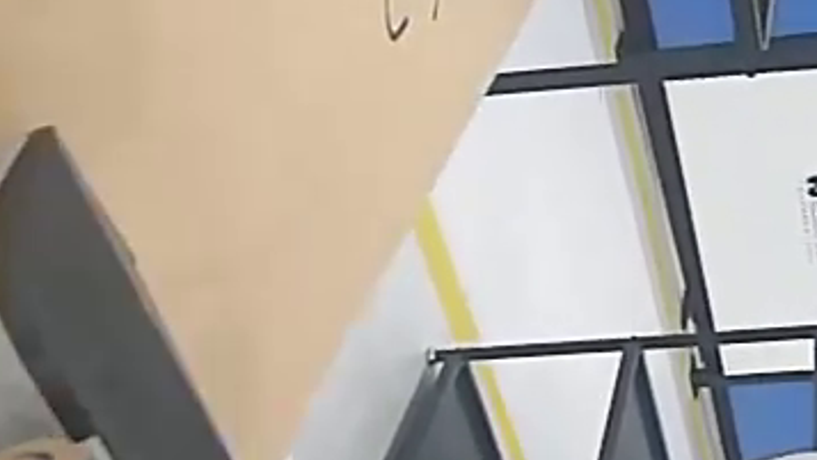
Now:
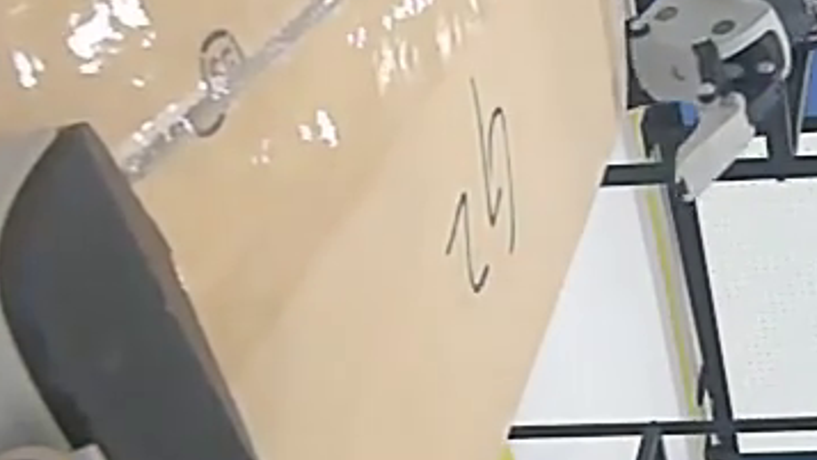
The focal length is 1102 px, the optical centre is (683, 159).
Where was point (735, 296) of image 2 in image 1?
[713, 223]
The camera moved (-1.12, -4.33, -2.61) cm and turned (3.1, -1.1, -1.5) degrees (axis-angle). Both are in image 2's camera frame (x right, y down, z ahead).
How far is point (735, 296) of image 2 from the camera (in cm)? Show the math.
Match in image 1: (713, 223)
Lens distortion: small
With the camera's turn undone = (713, 223) rotated by (-3.1, 1.1, 1.5) degrees = (732, 284)
Parallax in y = 284 - 296 = -12 px
Pixels from centre = 284 - 159 = 125 px
Depth = (focal length * move down - pixels from centre * move ahead) / parallax = (1102 * (-4.33) - 125 * (-2.61)) / (-12) = (-4771.66 - (-326.25)) / (-12) = -4445.41 / (-12) = 370.5 cm
